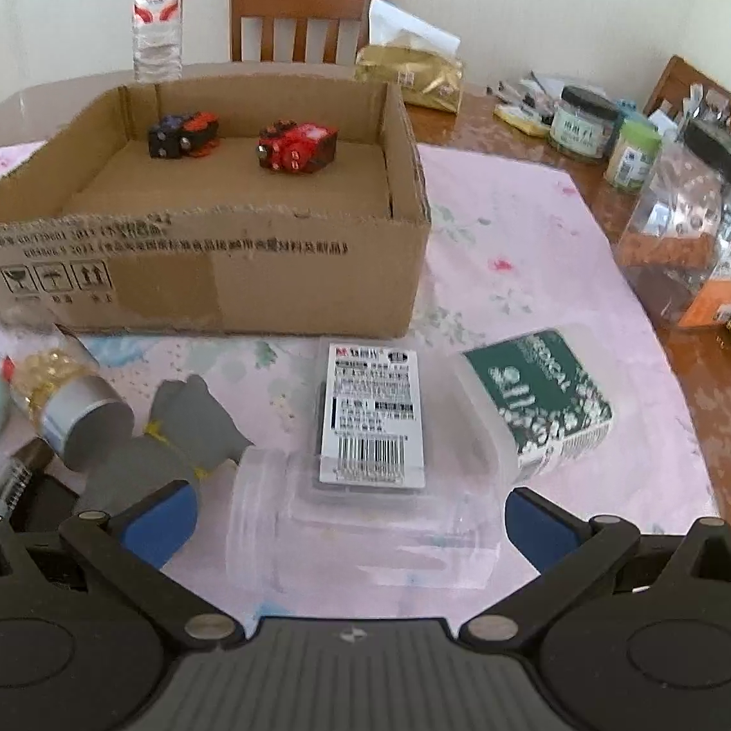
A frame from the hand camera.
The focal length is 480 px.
Would the red toy at (298, 147) need a longer hook than the labelled black pack to pull it in to the camera?
=> Yes
Asked which side of the capsule bottle at (67, 399) the labelled black pack is on, which answer would be a lie, right or left?
=> Left
On a slide of this picture viewed from its printed side, which way from the labelled black pack is the capsule bottle at (67, 399), left or right?
=> Left
Reading the image line by line, starting at the top like a page of text, which of the black-and-red toy at (185, 133) or the labelled black pack comes earlier?
=> The black-and-red toy
